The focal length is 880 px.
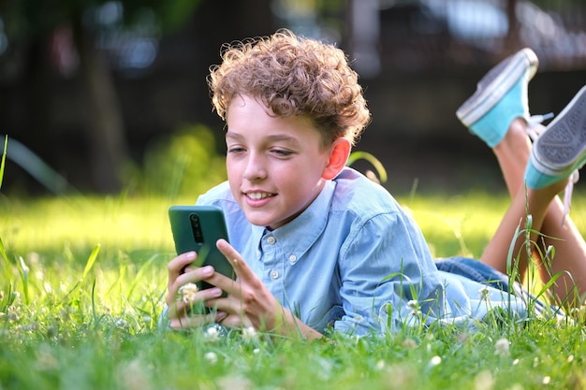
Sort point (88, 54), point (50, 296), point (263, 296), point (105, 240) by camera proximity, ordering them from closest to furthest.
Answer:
point (263, 296), point (50, 296), point (105, 240), point (88, 54)

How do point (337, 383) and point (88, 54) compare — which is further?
point (88, 54)

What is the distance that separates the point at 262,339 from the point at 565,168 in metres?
1.48

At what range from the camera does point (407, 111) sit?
480 inches

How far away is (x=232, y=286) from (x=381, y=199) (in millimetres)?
576

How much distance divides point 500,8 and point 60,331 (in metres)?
11.1

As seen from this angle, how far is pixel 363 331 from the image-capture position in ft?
8.53

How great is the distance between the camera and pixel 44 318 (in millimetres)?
2764

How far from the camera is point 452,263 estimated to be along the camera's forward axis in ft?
11.1

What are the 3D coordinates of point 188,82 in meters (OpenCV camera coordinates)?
(-1.55, -1.67, 13.05)

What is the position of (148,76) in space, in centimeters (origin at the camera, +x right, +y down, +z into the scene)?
(-219, -180, 1327)

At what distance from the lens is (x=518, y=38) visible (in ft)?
38.4

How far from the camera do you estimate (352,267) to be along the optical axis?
2682mm

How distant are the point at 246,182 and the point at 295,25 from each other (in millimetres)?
16498

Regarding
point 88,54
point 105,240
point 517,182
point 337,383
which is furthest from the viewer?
point 88,54

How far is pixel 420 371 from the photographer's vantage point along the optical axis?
2053mm

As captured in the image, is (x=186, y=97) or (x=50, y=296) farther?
(x=186, y=97)

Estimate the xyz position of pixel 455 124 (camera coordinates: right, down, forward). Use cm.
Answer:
(219, -95, 1183)

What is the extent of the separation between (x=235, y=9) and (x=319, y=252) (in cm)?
992

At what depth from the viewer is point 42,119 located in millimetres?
11844

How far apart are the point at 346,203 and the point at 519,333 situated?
0.65m

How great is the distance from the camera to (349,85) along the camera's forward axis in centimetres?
284

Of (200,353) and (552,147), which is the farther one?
(552,147)
